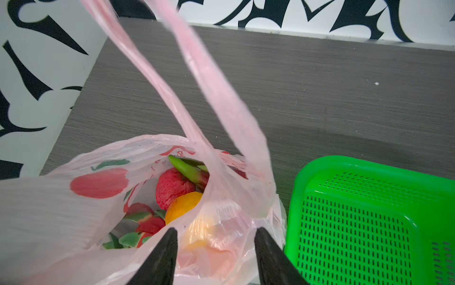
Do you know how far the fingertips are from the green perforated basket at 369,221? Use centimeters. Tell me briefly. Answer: Around 32.1 cm, I'd say.
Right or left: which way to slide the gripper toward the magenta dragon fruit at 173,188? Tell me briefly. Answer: Left, that's it.
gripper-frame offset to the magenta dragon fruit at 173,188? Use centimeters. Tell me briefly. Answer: Go 7.5 cm left, 7.9 cm down and 12.8 cm forward.
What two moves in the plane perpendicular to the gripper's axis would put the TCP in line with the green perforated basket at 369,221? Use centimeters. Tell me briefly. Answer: Move the gripper 25.4 cm right and 14.7 cm down.
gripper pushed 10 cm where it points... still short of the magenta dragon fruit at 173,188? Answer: yes
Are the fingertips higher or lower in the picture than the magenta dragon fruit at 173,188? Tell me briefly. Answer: The fingertips are lower in the picture.
